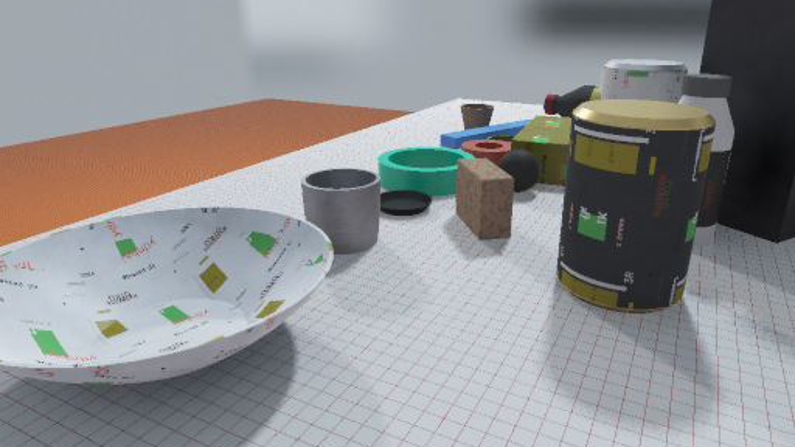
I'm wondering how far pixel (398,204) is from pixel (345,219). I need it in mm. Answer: 111 mm
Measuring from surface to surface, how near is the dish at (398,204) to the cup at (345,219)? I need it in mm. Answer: 32 mm
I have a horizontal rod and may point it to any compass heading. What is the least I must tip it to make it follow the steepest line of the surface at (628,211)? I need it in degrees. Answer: 90 degrees
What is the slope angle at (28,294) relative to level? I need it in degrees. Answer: 42 degrees
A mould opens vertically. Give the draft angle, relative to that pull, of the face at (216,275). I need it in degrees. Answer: 55 degrees
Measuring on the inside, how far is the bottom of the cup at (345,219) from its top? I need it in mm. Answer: 45 mm
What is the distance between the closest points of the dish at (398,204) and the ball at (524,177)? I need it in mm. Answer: 73 mm
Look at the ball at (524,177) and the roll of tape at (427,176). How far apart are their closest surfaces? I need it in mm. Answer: 23 mm
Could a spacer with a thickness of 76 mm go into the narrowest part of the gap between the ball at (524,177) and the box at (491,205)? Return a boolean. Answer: false
